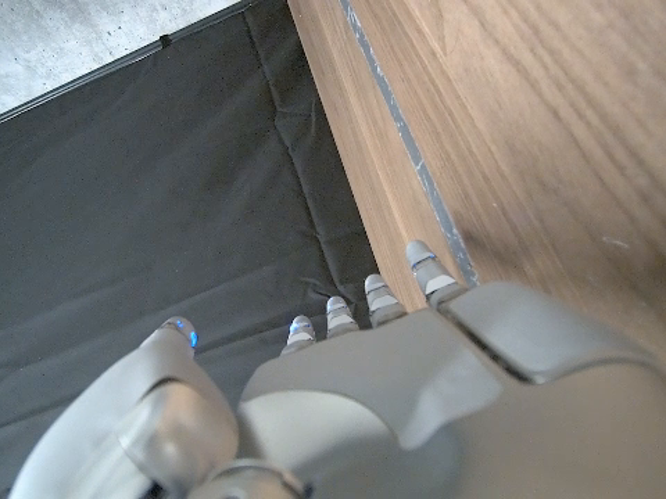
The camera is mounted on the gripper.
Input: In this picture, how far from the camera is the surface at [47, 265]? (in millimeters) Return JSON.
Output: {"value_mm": 544}
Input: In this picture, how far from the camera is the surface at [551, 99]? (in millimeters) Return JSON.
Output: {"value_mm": 130}
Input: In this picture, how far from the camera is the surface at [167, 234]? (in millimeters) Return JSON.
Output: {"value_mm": 548}
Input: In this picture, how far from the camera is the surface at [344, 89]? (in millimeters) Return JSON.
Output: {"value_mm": 420}
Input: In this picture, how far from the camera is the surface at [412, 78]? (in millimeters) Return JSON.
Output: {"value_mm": 230}
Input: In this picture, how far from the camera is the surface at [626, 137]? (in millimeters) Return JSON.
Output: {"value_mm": 108}
